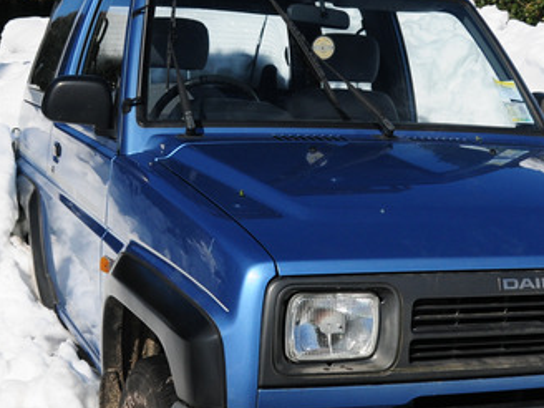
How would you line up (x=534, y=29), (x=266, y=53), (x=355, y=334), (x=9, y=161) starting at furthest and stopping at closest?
(x=534, y=29), (x=9, y=161), (x=266, y=53), (x=355, y=334)

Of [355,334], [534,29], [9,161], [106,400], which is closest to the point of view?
[355,334]

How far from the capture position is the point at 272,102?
3748mm

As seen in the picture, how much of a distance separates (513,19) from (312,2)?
272 inches

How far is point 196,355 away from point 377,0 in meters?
2.13

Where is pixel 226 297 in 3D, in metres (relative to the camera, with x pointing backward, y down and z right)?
(-2.49, 0.22, -0.11)

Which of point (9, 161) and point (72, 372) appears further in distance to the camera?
point (9, 161)

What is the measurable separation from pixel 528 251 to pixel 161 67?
1601 mm

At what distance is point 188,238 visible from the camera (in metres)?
2.77

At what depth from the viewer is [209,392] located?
8.17 feet

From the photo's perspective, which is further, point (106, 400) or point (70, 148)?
point (70, 148)

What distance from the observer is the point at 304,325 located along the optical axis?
2495 mm

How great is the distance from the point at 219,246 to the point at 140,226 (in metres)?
0.65

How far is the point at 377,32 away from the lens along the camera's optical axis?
4288 millimetres

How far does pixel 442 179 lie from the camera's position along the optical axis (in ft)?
10.2

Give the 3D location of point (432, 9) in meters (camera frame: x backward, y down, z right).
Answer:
(-4.26, -0.78, 0.64)

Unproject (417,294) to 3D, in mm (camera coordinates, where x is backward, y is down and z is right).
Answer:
(-2502, 215, 345)

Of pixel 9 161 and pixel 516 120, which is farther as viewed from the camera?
pixel 9 161

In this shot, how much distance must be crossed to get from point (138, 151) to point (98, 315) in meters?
0.58

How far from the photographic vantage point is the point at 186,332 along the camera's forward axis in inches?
100

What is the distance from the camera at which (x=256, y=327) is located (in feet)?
7.98

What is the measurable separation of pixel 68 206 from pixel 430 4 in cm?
165

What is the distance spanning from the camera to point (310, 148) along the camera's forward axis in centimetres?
342
